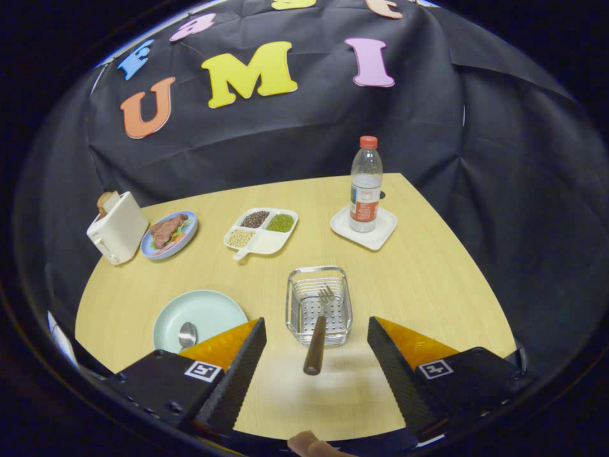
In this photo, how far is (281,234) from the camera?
442 mm

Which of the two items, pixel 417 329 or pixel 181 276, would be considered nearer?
pixel 417 329

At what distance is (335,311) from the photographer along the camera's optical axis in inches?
11.25

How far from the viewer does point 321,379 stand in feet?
0.644

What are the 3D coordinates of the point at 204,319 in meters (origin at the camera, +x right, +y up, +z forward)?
(-0.176, -0.176, 0.287)

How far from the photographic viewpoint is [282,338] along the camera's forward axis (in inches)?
10.24

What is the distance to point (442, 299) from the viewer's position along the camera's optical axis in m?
0.265

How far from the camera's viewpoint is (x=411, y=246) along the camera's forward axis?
38.0cm

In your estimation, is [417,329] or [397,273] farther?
[397,273]

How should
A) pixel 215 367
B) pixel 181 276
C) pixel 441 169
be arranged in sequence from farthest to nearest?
pixel 441 169
pixel 181 276
pixel 215 367

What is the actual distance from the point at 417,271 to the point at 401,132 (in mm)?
640

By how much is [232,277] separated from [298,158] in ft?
1.921

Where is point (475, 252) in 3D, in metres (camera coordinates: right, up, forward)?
(0.737, -0.117, 0.648)

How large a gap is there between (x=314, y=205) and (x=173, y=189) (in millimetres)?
701

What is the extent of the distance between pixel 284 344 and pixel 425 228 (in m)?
0.405

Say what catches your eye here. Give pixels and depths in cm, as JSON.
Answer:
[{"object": "white square coaster", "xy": [376, 235], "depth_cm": 41.2}, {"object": "table", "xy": [430, 279], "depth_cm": 30.5}]

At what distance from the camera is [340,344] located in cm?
23.3

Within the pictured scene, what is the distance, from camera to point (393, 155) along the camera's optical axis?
0.725 m
